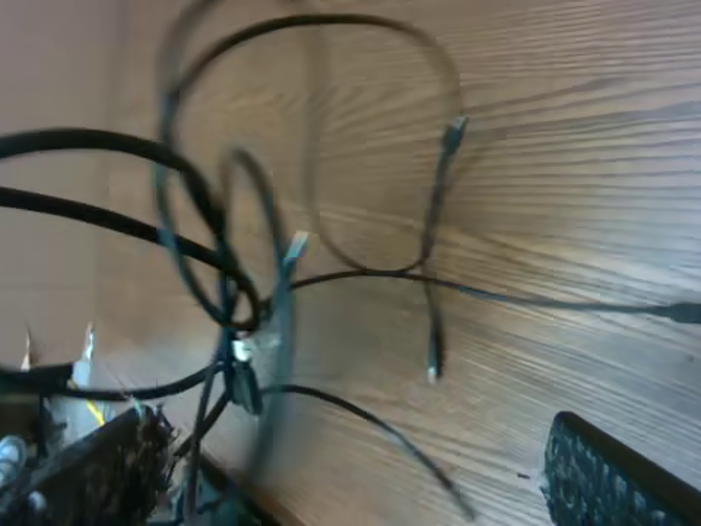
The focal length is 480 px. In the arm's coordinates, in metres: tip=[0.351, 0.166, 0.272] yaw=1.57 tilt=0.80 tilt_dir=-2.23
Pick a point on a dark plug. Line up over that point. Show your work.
Dark plug: pixel (695, 310)
Going straight down, the gripper lands at: (632, 324)
Error right in the image ≈ 0.035 m
Error up in the image ≈ 0.011 m
Image right, in the arm's axes = (cos(yaw), sin(yaw)) = (cos(1.57), sin(1.57)) = (0.001, 1.000)
Image up, in the arm's axes = (-sin(yaw), cos(yaw)) = (-1.000, 0.001)
Move = error right · image right + error up · image up = 0.035 · (0.001, 1.000) + 0.011 · (-1.000, 0.001) = (-0.011, 0.035) m
New position = tip + move = (0.351, 0.166) + (-0.011, 0.035) = (0.340, 0.201) m
Length of the move = √((-0.011)² + 0.035²) = 0.037 m
Already lined up (within 0.02 m)? 0.037 ≥ 0.02, so no
